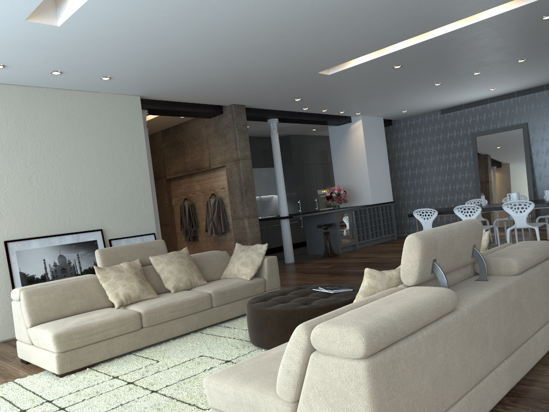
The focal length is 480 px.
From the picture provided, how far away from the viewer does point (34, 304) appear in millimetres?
4175

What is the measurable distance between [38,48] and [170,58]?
4.56 feet

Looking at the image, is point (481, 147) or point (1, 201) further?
point (481, 147)

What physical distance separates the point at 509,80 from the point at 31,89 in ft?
26.7

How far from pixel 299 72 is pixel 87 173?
3.22 metres

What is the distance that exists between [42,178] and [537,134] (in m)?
9.48

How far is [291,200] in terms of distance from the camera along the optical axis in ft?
41.6

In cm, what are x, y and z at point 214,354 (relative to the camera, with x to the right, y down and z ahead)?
(-49, 121, 388)

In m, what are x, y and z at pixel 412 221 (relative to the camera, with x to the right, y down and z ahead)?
(3.55, 0.39, 12.27)

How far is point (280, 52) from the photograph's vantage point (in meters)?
5.76

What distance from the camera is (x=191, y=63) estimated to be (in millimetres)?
5734

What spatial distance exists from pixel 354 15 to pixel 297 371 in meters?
4.03

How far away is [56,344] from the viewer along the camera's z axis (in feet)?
12.3

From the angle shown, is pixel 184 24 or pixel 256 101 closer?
pixel 184 24

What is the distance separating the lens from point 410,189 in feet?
40.1

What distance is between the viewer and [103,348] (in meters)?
3.99

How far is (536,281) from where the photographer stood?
293cm

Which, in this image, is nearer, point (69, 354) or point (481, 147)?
point (69, 354)

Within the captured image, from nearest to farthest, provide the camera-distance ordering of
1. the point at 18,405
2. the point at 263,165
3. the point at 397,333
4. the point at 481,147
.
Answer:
the point at 397,333, the point at 18,405, the point at 481,147, the point at 263,165

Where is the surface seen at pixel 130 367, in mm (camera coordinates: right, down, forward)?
(-1155, 1292, 3800)

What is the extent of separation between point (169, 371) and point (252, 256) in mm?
2048

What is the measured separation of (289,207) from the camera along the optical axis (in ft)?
41.9

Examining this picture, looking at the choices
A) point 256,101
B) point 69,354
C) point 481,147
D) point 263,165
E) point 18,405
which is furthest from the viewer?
point 263,165
